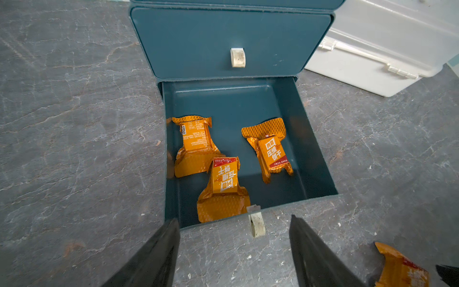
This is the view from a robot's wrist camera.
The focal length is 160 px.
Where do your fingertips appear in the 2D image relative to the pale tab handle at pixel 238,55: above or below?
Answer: below
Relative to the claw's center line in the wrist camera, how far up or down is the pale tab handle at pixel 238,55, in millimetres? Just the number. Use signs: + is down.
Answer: -86
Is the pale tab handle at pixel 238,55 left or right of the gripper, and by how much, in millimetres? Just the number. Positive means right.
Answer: 7
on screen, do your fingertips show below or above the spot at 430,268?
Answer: above
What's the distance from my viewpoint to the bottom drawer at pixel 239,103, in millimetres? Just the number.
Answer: 280
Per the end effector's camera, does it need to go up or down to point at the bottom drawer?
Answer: up
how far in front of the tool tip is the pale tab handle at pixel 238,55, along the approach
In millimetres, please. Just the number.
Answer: 117
